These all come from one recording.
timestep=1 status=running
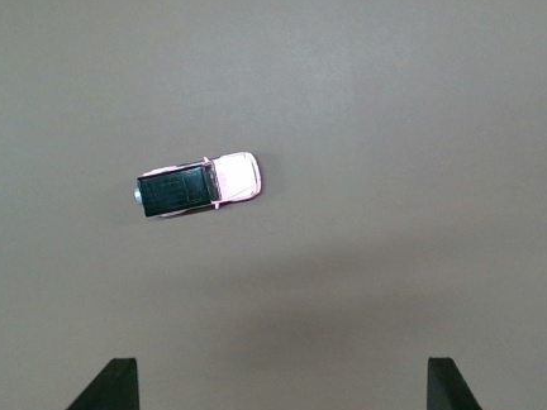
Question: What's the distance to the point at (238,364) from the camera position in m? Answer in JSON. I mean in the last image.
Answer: {"value_m": 0.583}

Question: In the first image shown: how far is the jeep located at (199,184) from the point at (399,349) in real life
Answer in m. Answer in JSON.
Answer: {"value_m": 0.295}

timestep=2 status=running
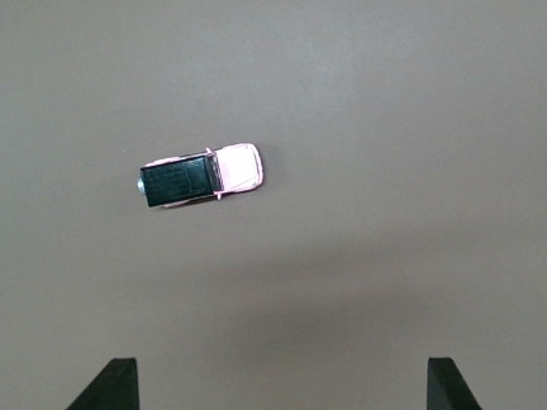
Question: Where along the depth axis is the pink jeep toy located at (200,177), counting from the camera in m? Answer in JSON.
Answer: {"value_m": 0.526}

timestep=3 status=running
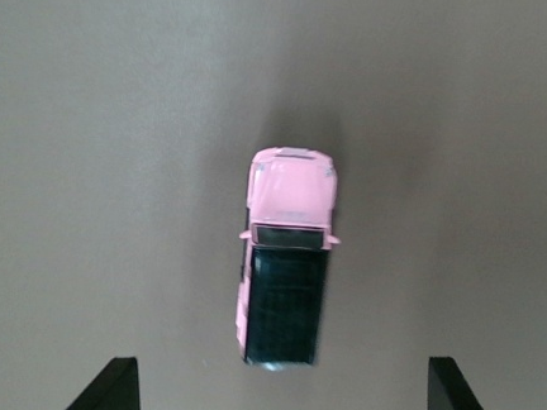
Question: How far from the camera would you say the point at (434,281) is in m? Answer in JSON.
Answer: {"value_m": 0.332}

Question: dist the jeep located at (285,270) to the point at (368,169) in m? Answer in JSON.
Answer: {"value_m": 0.090}

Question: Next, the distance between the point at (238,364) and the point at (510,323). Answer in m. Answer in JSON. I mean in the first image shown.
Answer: {"value_m": 0.319}

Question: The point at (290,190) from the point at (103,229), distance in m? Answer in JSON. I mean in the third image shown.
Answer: {"value_m": 0.120}

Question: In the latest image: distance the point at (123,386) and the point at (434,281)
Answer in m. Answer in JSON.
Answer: {"value_m": 0.240}

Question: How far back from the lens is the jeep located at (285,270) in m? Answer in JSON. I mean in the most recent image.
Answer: {"value_m": 0.272}

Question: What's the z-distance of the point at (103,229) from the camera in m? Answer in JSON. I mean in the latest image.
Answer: {"value_m": 0.314}

